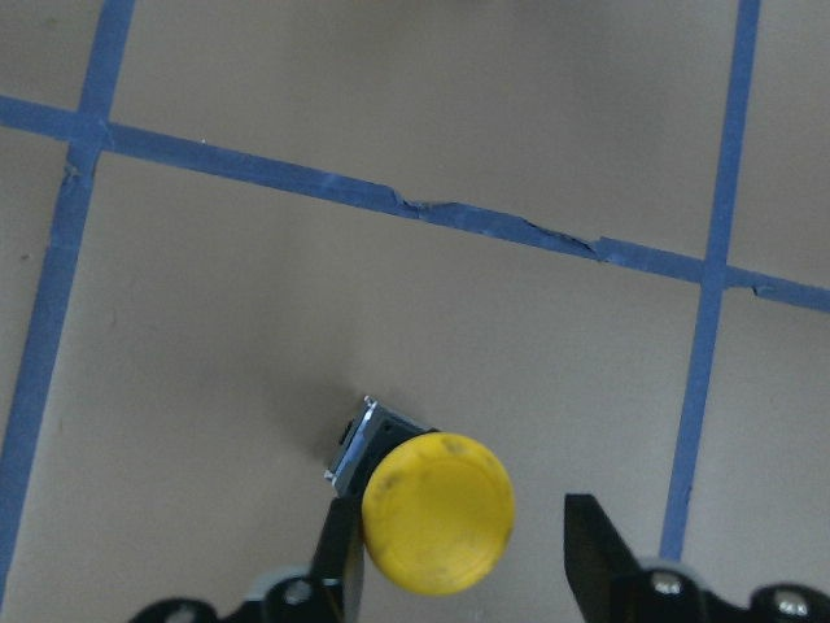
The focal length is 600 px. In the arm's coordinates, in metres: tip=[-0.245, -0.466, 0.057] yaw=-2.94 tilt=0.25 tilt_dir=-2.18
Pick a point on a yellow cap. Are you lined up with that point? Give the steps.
Yellow cap: pixel (438, 505)
Where the gripper would land: (463, 533)
Error right in the picture ≈ -0.011 m
Error up in the picture ≈ 0.012 m
Picture right, in the arm's axes = (cos(yaw), sin(yaw)) = (cos(-2.94), sin(-2.94)) = (-0.980, -0.200)
Picture up, in the arm's axes = (-sin(yaw), cos(yaw)) = (0.200, -0.980)
Move = error right · picture right + error up · picture up = -0.011 · (-0.980, -0.200) + 0.012 · (0.200, -0.980) = (0.013, -0.010) m
New position = tip + move = (-0.245, -0.466) + (0.013, -0.010) = (-0.232, -0.476) m
Length of the move = √(0.013² + (-0.010)²) = 0.016 m
Lined up (within 0.02 m)? 0.016 < 0.02, so yes
